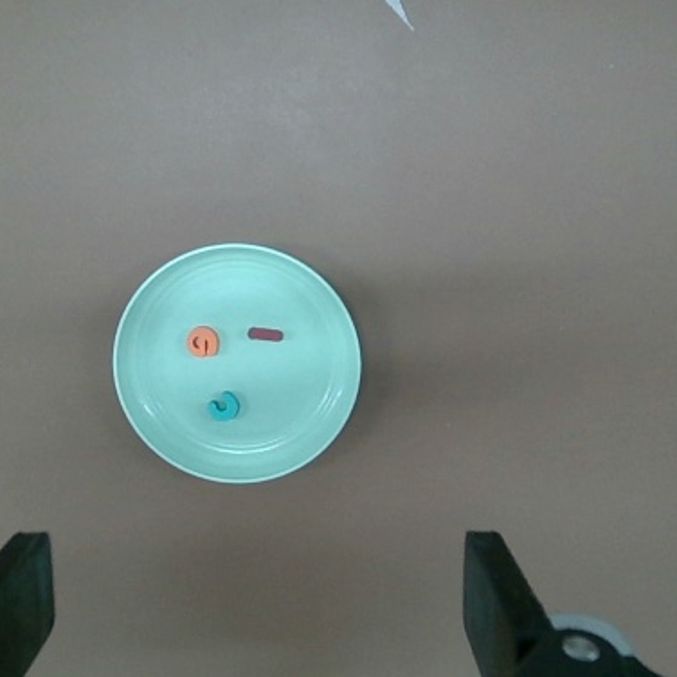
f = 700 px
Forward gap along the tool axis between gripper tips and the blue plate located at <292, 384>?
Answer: 0.412 m.
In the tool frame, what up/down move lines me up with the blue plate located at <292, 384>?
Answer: 0.058 m down.
